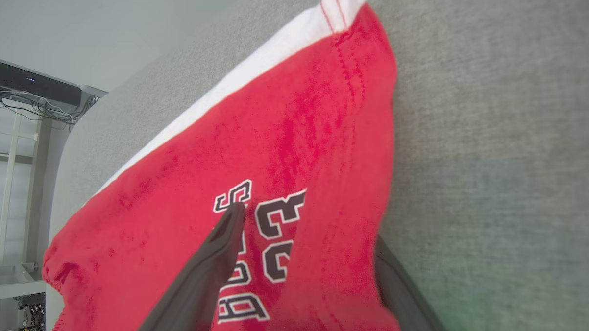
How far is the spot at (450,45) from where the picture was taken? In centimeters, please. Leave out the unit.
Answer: 8.5
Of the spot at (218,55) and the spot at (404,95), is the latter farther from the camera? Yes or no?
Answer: no
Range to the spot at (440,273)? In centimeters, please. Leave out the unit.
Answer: 6.9
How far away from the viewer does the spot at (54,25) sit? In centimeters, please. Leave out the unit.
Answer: 60.1
